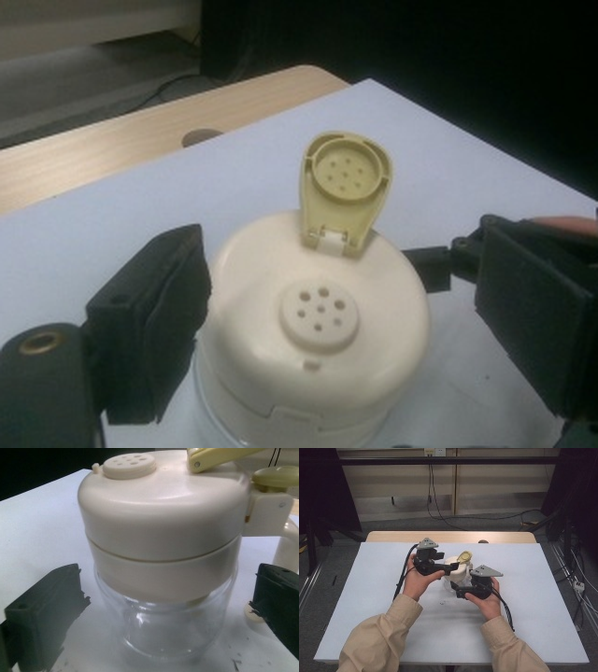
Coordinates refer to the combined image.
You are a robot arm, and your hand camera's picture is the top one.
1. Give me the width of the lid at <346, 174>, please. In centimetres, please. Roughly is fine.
About 3 cm
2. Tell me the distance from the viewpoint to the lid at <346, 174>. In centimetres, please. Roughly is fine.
About 15 cm
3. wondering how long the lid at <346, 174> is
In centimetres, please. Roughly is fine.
About 4 cm
